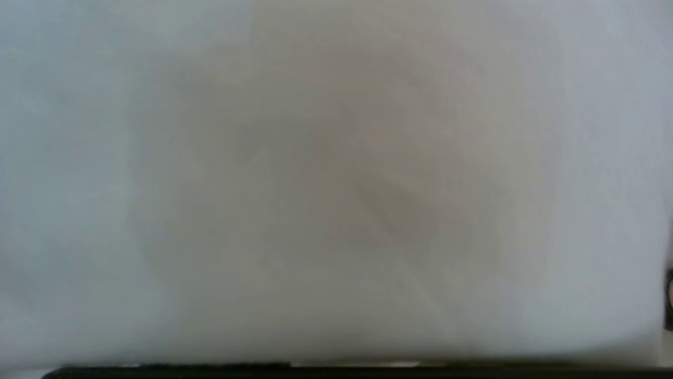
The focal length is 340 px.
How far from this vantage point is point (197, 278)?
15.9 cm

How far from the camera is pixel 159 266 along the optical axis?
0.16 metres

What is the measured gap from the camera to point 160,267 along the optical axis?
159 millimetres
